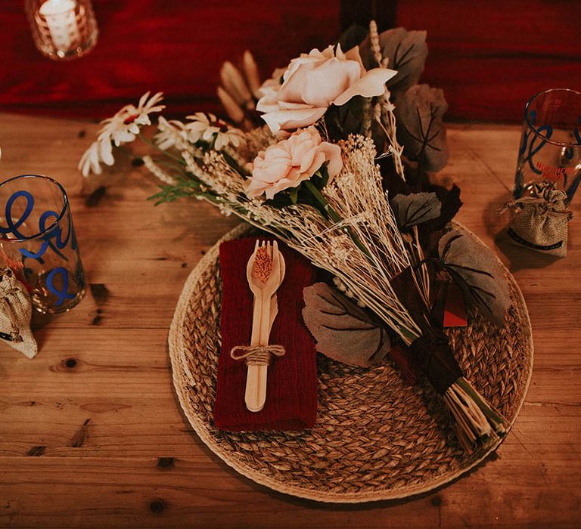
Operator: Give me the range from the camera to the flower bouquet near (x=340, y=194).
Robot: It's 94.4 cm away.
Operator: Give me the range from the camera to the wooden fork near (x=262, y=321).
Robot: It's 91.5 cm away.
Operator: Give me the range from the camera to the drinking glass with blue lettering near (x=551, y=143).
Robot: It's 93.9 cm away.
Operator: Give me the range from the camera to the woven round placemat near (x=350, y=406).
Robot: It's 89.9 cm away.
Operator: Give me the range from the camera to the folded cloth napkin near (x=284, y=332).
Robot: It's 91.0 cm away.
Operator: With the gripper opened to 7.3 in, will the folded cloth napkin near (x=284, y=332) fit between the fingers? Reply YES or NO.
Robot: YES
